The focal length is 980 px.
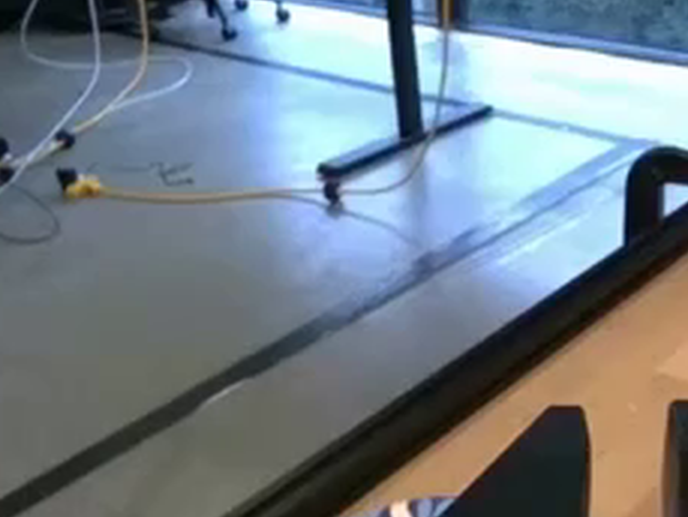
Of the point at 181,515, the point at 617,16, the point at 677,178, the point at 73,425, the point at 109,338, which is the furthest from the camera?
the point at 617,16

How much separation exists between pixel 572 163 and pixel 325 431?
1.49 m

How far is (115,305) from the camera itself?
2.49m

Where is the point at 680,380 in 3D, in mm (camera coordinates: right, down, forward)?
(170, 62, 471)

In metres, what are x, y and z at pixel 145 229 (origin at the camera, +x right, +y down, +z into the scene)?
(-0.533, -0.078, 2.877)

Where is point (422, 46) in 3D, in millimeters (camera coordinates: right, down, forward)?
(330, -863, 3999)

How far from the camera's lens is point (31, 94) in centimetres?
404.0

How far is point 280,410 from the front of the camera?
200.5 centimetres

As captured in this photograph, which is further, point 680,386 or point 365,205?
point 365,205

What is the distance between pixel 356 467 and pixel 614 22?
3.64 meters

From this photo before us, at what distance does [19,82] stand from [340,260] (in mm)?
2141

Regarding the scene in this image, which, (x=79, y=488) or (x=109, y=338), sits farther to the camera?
(x=109, y=338)

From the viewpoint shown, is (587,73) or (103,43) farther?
(103,43)

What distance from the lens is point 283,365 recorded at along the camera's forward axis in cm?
215.8

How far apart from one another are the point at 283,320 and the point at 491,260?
55.4 cm

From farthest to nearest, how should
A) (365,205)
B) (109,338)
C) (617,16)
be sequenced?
(617,16)
(365,205)
(109,338)

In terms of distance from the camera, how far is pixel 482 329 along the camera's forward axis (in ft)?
7.19

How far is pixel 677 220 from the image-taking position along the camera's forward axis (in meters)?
0.61

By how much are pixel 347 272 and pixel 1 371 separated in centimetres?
80.8

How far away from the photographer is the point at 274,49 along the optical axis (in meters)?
4.41

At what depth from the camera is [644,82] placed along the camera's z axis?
3703 millimetres

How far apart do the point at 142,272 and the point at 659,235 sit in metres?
2.17

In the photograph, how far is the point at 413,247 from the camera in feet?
8.59
